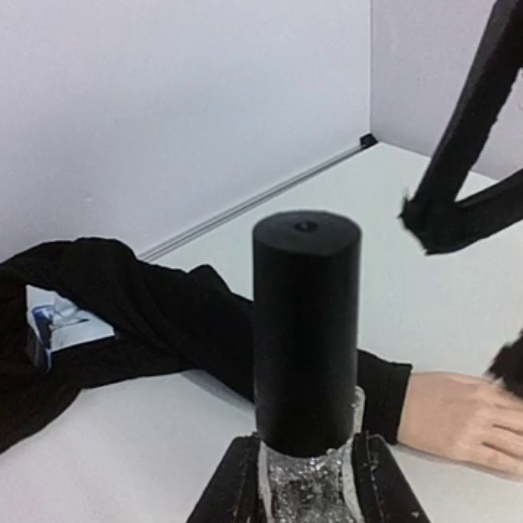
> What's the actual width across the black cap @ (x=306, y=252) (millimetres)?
15 millimetres
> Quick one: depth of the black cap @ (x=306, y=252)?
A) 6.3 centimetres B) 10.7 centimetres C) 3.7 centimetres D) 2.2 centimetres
A
